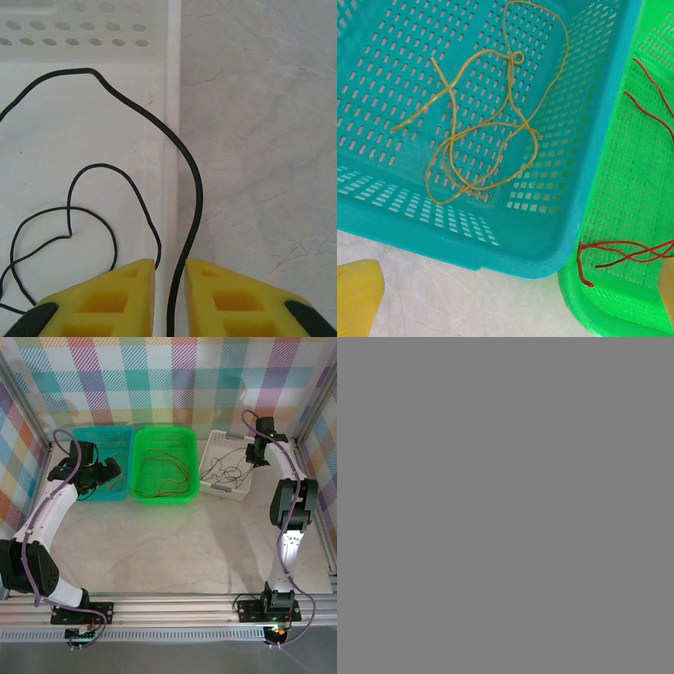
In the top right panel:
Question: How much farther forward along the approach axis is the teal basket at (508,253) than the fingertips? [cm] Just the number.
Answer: 7.4

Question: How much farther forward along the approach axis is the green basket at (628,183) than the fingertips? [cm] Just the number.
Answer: 24.4

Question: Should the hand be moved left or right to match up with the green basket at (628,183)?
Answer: right

